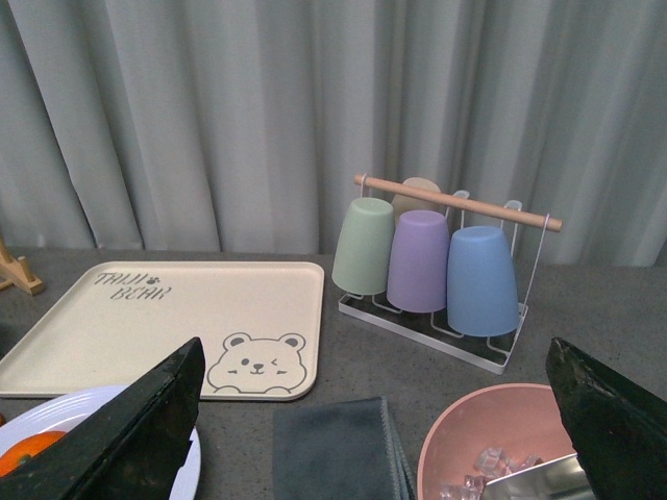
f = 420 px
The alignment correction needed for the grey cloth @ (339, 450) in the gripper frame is 0.4 cm to the left and 27.8 cm down.
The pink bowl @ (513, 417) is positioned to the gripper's right.
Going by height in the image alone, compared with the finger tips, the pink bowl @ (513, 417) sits lower.
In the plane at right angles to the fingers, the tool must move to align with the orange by 26.3 cm to the left and 24.6 cm down.
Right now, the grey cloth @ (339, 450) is 32.3 cm from the gripper tips.
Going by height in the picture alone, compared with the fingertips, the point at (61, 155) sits higher.
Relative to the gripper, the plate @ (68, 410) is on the left.
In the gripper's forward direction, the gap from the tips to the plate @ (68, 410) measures 20.6 cm.
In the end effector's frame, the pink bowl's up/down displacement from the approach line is 21.9 cm down.
